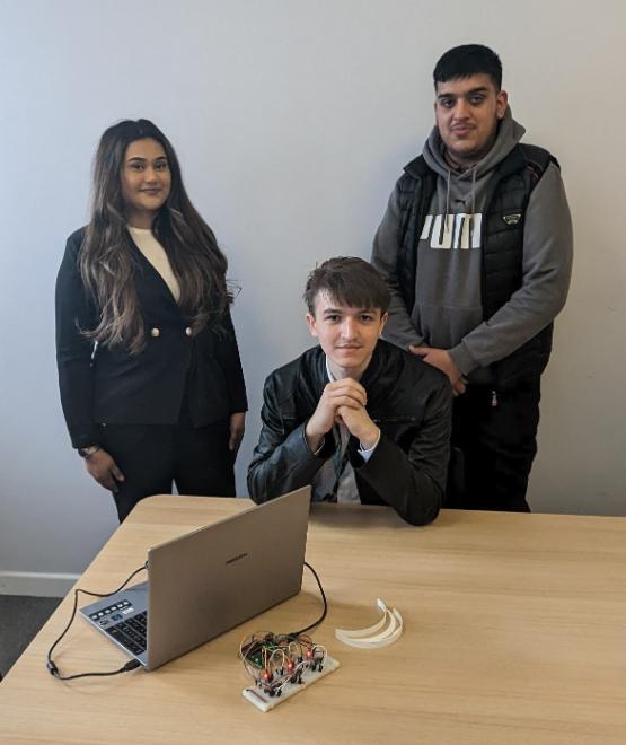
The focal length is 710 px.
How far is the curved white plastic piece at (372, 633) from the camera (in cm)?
114.0
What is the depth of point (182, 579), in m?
1.119
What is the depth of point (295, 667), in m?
1.065
